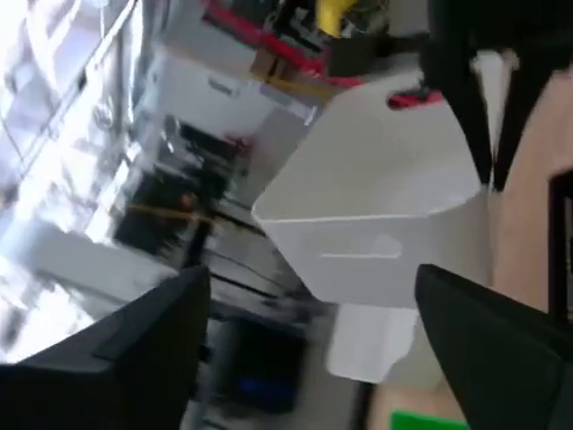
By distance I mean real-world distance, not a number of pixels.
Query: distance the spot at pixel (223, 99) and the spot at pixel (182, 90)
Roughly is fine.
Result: 0.5m.
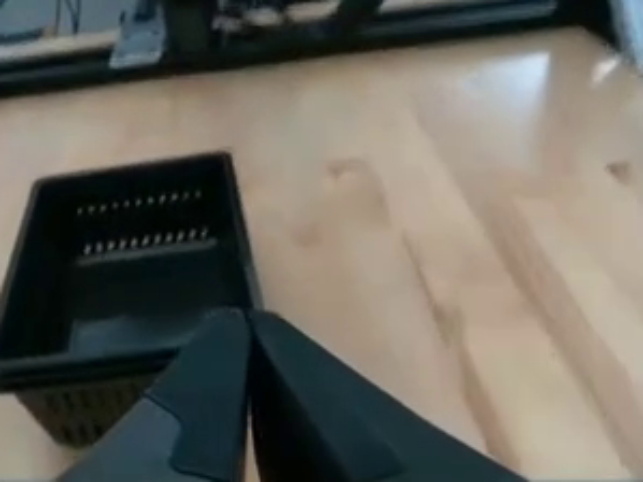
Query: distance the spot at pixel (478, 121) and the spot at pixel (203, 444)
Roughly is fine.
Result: 0.5m.
